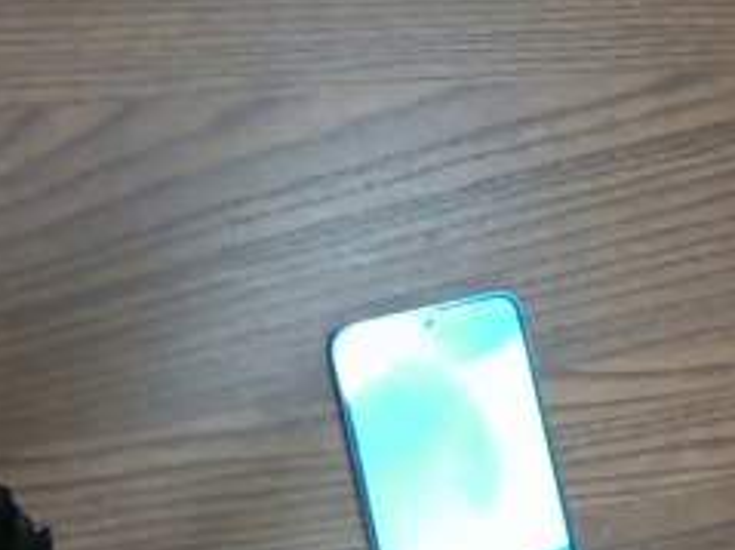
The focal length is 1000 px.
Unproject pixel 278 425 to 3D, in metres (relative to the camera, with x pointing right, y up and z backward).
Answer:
(-0.031, -0.055, -0.383)

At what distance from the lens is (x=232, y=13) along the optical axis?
39.4 centimetres

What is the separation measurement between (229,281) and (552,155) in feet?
0.457

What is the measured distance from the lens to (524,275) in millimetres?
403

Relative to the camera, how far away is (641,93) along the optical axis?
0.419 metres

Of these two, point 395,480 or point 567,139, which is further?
point 567,139

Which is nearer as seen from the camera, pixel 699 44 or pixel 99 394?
pixel 99 394

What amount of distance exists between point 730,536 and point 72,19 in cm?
33.1

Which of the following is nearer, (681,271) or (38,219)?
(38,219)

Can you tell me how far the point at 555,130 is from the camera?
0.411 meters

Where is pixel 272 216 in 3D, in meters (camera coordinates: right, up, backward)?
(-0.035, 0.023, -0.390)

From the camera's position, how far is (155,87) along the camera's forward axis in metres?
0.387

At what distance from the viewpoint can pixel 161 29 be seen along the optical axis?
389 millimetres

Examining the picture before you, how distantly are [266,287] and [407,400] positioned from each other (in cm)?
6.8

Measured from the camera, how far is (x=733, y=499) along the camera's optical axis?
40.9cm

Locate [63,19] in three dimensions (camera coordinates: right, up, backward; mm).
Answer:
(-111, 96, -384)

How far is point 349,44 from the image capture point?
0.400m

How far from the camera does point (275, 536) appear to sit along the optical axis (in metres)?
0.380

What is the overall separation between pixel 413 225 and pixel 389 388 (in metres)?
0.064

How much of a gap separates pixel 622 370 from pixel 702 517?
0.228 feet

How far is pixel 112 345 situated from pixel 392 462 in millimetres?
109
